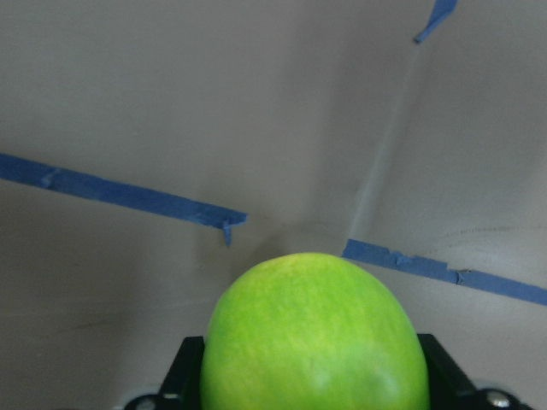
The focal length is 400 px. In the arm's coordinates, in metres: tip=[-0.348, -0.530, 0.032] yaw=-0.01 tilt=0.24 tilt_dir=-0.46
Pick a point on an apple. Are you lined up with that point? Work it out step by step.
Apple: at (308, 333)
Where the gripper would land: (286, 309)
Gap right in the picture ≈ -0.007 m (as if seen from straight overhead; perspective puts the point's pixel right of the landing spot)
Gap up in the picture ≈ 0.023 m (as if seen from straight overhead; perspective puts the point's pixel below the landing spot)
Picture right, in the arm's axes = (cos(yaw), sin(yaw)) = (cos(-0.01), sin(-0.01)) = (1.000, -0.010)
Picture up, in the arm's axes = (-sin(yaw), cos(yaw)) = (0.010, 1.000)
Move = gap right × picture right + gap up × picture up = -0.007 × (1.000, -0.010) + 0.023 × (0.010, 1.000) = (-0.007, 0.023) m
Target = tip + move = (-0.348, -0.530) + (-0.007, 0.023) = (-0.355, -0.507) m
Distance to move = √((-0.007)² + 0.023²) = 0.024 m
Lined up (within 0.02 m)? 0.024 ≥ 0.02, so no
